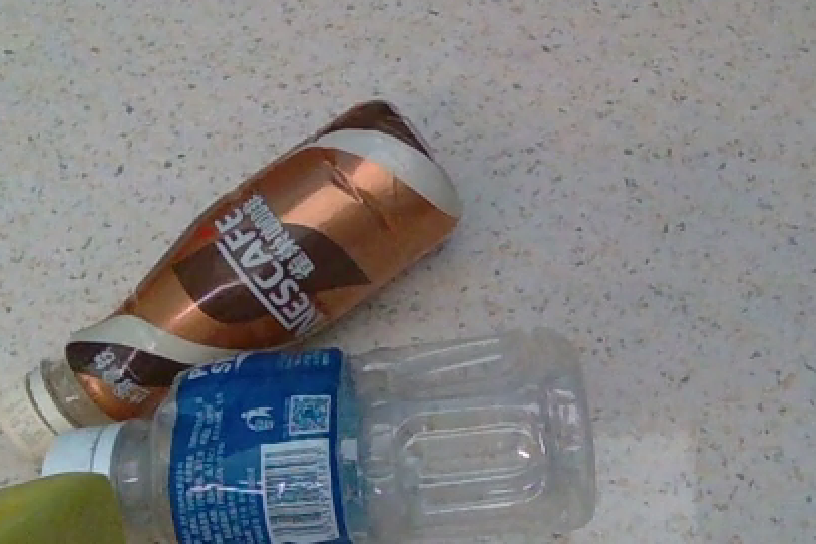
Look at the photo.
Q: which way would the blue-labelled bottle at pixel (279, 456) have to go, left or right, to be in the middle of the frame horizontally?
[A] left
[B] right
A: [B] right
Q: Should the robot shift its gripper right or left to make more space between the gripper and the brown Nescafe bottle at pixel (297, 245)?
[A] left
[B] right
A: [B] right
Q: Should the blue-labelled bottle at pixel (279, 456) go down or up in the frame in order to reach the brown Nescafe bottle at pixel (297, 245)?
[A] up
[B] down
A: [A] up
